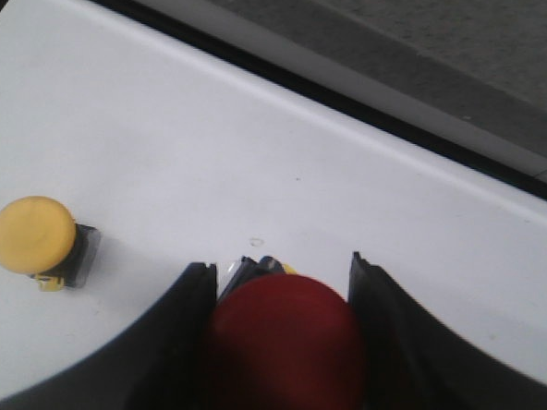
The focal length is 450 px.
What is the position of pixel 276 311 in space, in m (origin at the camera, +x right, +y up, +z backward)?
(0.001, -0.024, -0.104)

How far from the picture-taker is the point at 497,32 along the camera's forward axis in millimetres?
263

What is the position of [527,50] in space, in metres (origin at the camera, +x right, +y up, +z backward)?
(0.149, 0.091, -0.263)

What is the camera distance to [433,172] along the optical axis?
1.118ft

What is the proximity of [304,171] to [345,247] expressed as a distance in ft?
0.202

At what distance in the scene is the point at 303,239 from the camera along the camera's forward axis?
312 millimetres

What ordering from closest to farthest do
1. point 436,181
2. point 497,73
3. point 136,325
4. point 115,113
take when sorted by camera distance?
point 136,325 < point 497,73 < point 115,113 < point 436,181

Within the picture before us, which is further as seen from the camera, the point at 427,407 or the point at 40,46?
the point at 40,46

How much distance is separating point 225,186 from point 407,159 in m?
0.139

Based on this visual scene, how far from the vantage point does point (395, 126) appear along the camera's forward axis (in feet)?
1.124

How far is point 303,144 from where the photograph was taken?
0.329 meters

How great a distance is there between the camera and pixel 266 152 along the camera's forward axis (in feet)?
1.061

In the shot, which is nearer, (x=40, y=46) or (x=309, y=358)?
(x=309, y=358)

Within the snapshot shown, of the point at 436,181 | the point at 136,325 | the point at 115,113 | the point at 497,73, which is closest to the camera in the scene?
the point at 136,325

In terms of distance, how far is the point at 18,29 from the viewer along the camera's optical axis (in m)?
0.316

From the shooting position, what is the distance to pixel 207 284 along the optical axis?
0.377 ft

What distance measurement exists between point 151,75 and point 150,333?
273 millimetres

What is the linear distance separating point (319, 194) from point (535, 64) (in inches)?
6.07

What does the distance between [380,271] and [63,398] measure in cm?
7.8

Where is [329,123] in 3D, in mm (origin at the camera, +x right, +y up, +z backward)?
(42, 61, -337)

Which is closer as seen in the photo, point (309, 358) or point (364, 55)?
point (309, 358)

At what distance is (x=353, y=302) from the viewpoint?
0.404 feet

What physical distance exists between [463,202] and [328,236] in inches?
4.30
